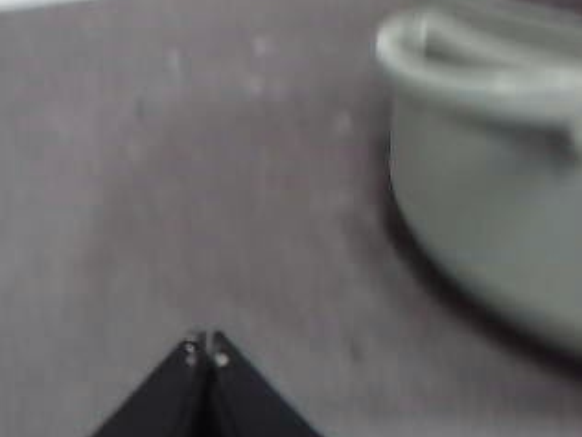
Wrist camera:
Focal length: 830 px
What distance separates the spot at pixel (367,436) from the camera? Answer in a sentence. Its depth is about 288 mm.
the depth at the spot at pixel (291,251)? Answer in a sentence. I'd estimate 380 mm.
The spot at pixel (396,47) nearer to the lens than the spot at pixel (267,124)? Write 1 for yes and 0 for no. 1
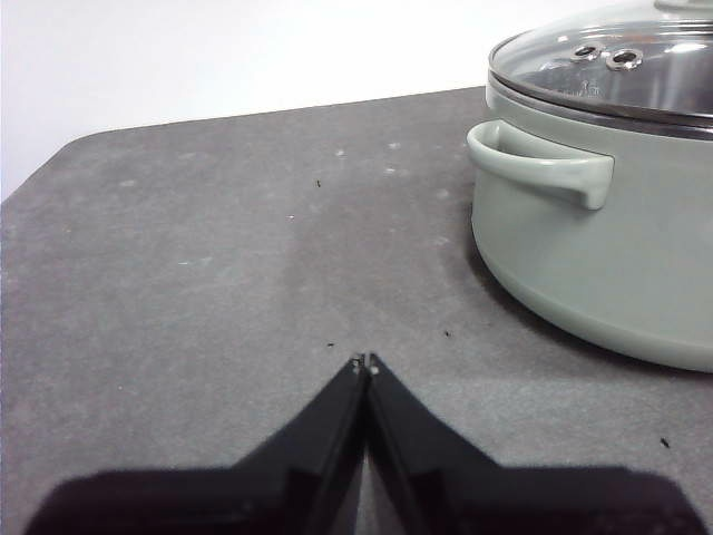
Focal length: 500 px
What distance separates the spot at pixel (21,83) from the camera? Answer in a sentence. Its depth is about 680 mm.
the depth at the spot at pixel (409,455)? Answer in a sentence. I'd estimate 81 mm.
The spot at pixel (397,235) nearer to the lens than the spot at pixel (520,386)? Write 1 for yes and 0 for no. 0
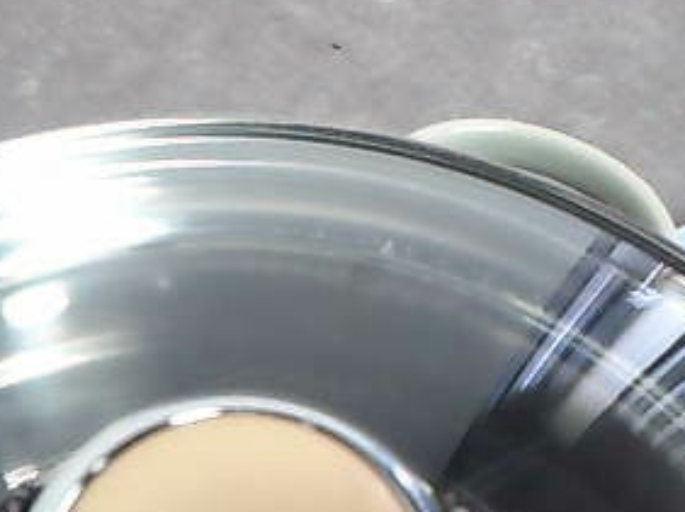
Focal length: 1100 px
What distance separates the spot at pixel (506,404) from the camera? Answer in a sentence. Its depth is about 208 mm.
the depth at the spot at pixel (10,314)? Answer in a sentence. I'd estimate 203 mm.
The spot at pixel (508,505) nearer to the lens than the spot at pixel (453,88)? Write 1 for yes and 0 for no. 1
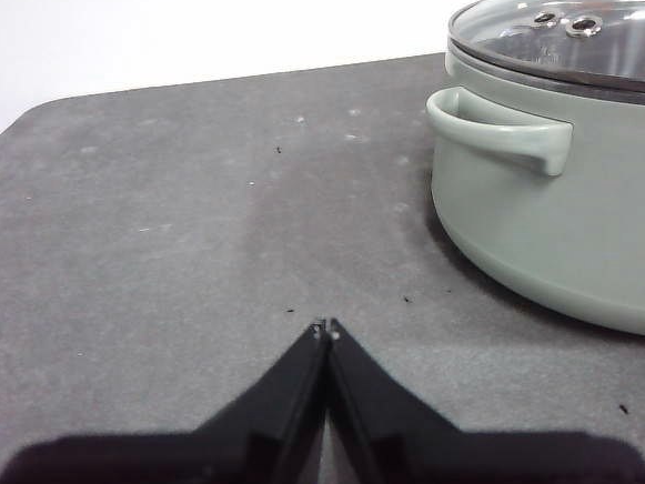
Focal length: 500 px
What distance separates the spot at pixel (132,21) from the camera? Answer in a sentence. Its depth is about 690 mm.
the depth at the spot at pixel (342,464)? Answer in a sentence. I'd estimate 103 mm.
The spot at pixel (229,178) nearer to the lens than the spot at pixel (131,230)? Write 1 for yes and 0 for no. 0
